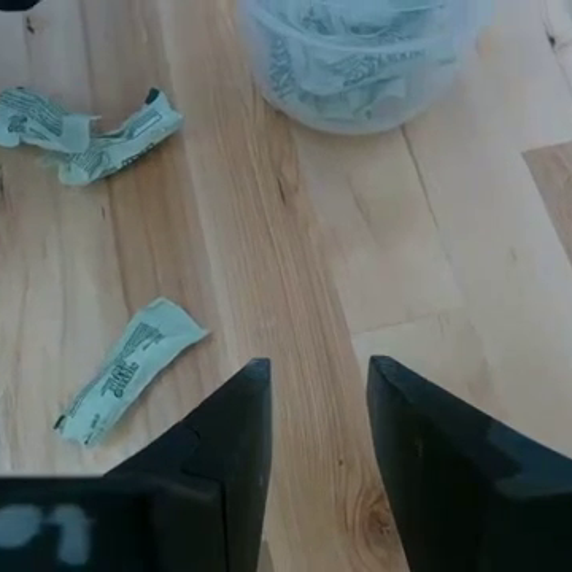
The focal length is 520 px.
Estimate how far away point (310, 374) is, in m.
0.181
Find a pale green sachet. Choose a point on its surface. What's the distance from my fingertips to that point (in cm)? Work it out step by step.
Where the fingertips would meet: at (326, 381), depth ≈ 11.0 cm
Pale green sachet: at (164, 331), depth ≈ 18.4 cm
Forward = object depth - fingertip depth = 18.4 - 11.0 = 7.4 cm
Right of the fingertips ≈ -5.1 cm
Down from the fingertips ≈ -0.5 cm
Straight-line distance = √(forward² + right² + down²) = √(7.4² + (-5.1)² + (-0.5)²) = 9.0 cm
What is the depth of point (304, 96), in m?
0.188
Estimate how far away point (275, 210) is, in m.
0.201
